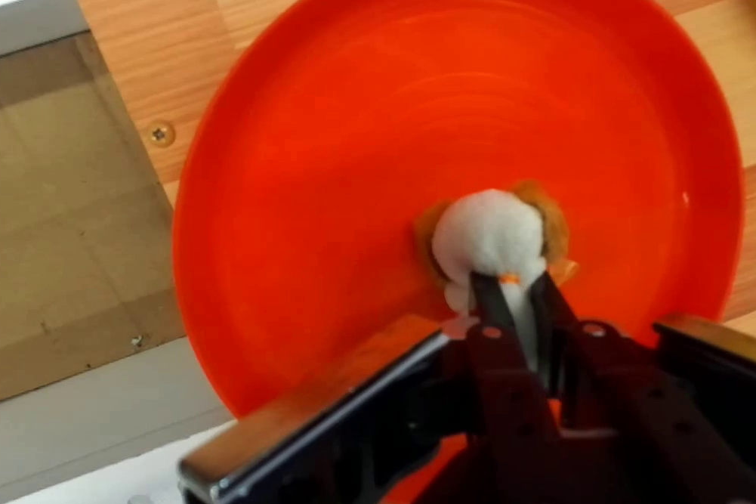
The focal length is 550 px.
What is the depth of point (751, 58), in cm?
19.7
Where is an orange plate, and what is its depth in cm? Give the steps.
Location: (428, 88)
Edge pixels: (176, 217), (728, 117)
Size in the image = √((728 - 176)² + (217 - 117)²) = 561 px
Actual size ≈ 17.6 cm
Distance = focal length × actual size / size in the image = 550 × 17.6 / 561 = 17.3 cm
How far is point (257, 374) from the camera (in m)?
0.198
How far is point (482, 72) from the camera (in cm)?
18.0
